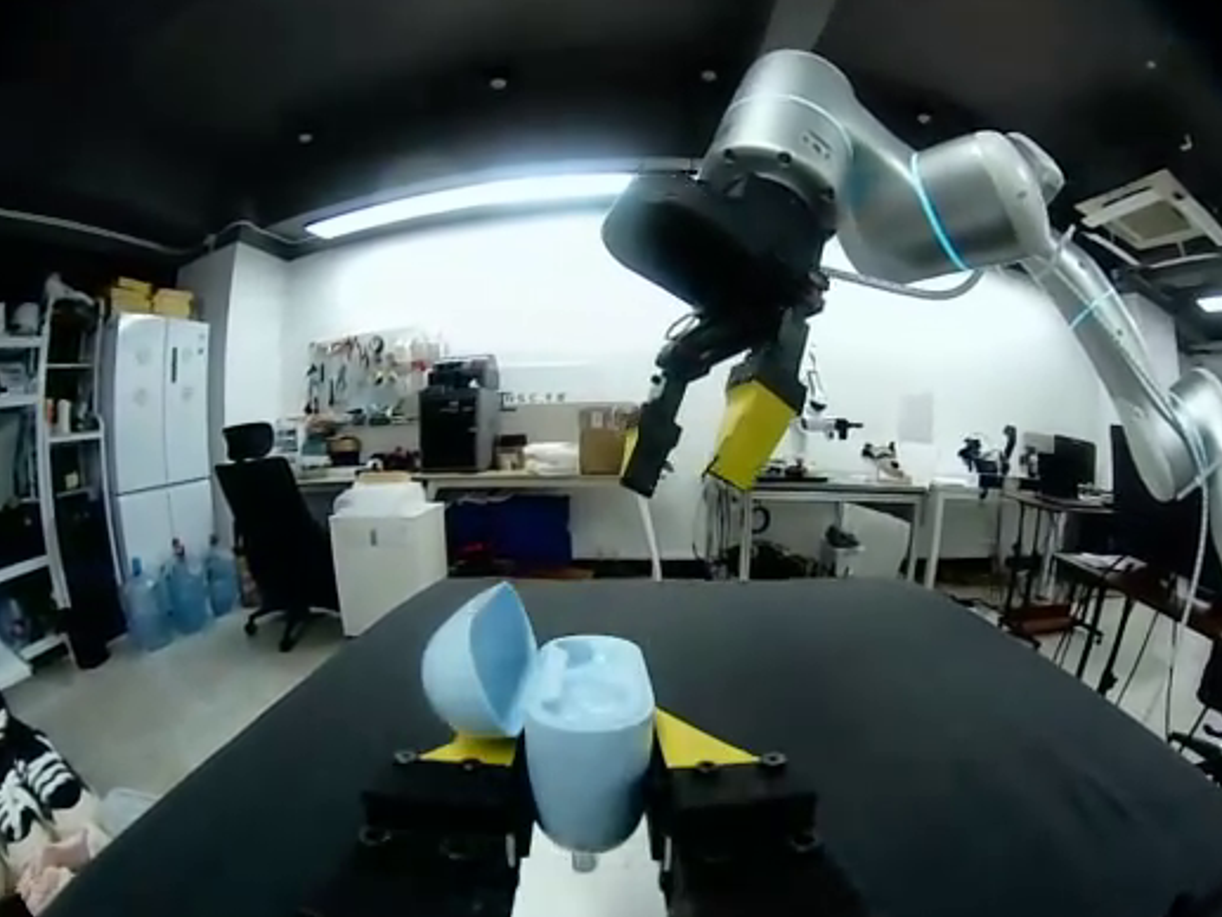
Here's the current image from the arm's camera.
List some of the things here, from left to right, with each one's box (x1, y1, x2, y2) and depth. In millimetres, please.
white cabinet: [163, 319, 210, 484]; 2306 mm
blue water bottle: [168, 539, 210, 633]; 2035 mm
black office chair: [215, 423, 340, 652]; 2048 mm
white cabinet: [329, 503, 447, 636]; 2058 mm
cardboard box: [579, 404, 638, 475]; 2401 mm

